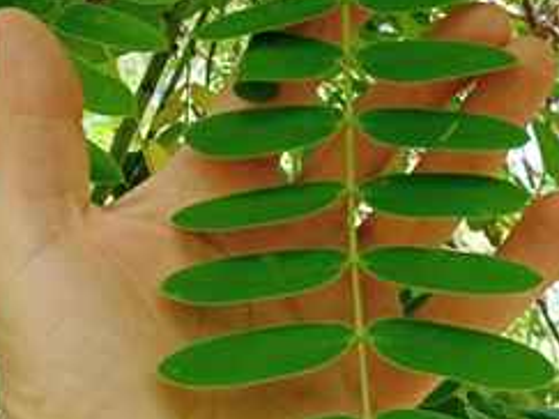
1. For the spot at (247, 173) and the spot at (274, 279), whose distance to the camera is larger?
The spot at (247, 173).
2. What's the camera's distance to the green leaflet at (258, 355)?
About 50.6 cm.
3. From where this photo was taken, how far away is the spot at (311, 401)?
About 56.6 cm.
